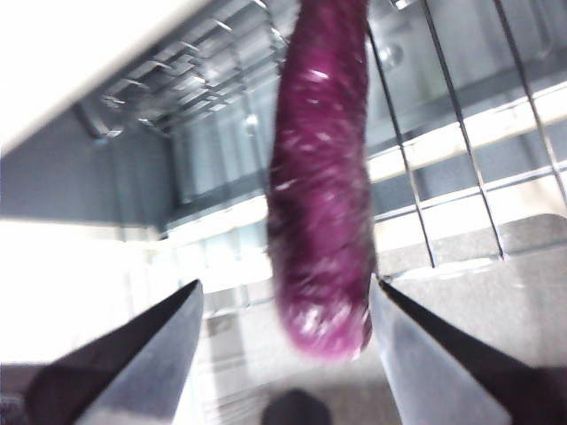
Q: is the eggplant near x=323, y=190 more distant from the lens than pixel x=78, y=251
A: No
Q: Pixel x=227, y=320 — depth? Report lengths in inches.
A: 11.7 inches
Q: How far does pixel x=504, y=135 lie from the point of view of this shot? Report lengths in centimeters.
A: 20.0 centimeters
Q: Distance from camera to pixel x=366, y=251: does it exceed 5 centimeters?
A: Yes
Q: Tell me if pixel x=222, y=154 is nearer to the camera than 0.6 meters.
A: Yes
